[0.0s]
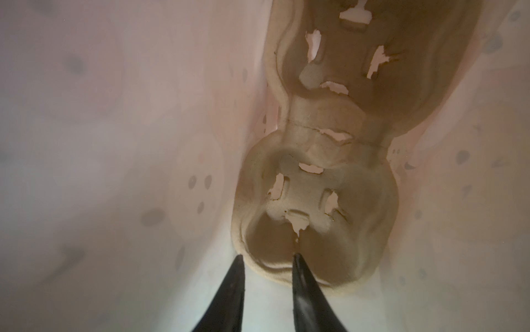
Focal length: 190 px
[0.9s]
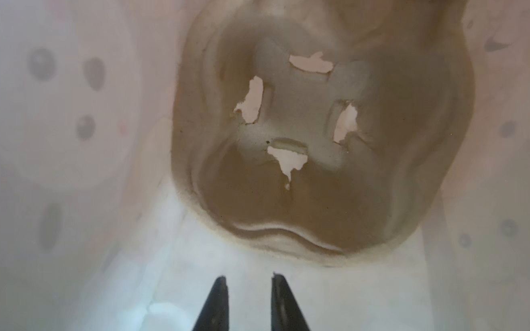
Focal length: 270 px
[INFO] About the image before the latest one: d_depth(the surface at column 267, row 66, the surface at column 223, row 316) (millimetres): 66
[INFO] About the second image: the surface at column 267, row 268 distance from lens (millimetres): 188
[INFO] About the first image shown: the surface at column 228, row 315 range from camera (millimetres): 60
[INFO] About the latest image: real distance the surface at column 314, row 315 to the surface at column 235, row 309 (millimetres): 49
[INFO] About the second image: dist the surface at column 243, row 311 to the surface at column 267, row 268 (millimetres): 28
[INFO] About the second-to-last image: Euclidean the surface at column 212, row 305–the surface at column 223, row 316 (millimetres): 5
